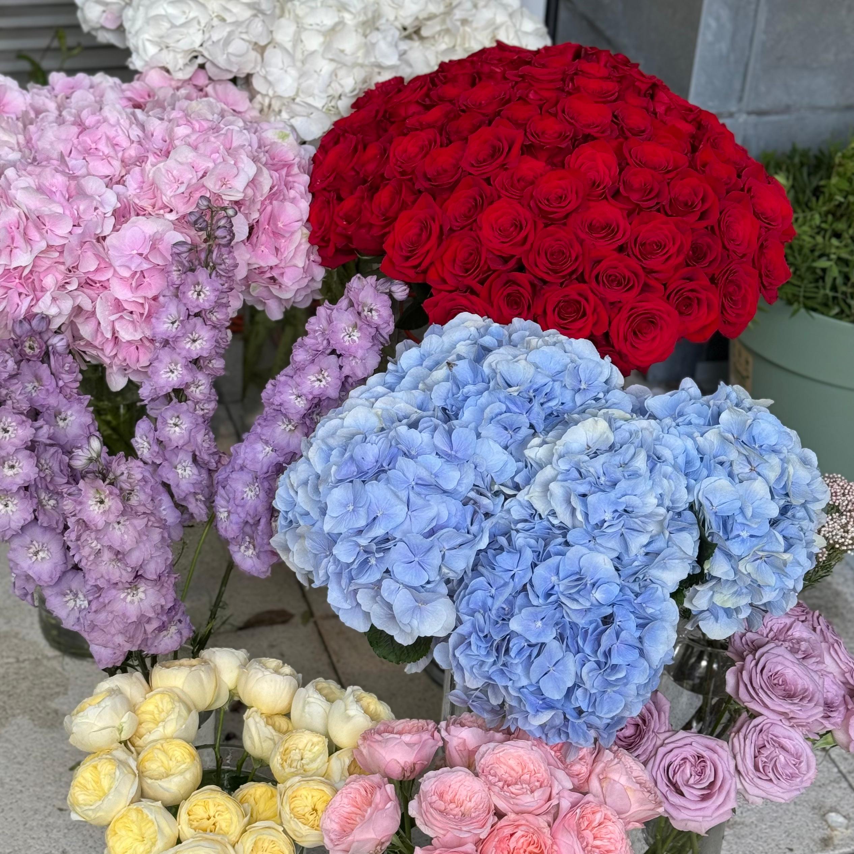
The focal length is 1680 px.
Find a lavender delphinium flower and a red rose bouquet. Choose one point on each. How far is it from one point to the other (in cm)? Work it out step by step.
Lavender delphinium flower: pixel (190, 363), depth ≈ 145.1 cm
Red rose bouquet: pixel (556, 201), depth ≈ 144.6 cm
Offset in the image plane ≈ 34.5 cm
Depth offset = 145.1 - 144.6 = 0.5 cm
Total distance = √(offset in the image plane² + depth offset²) = √(34.5² + 0.5²) = 34.5 cm
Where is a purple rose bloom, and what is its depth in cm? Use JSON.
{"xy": [694, 780], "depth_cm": 128.3}
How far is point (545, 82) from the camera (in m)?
1.58
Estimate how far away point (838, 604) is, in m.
1.96
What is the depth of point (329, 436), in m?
1.29
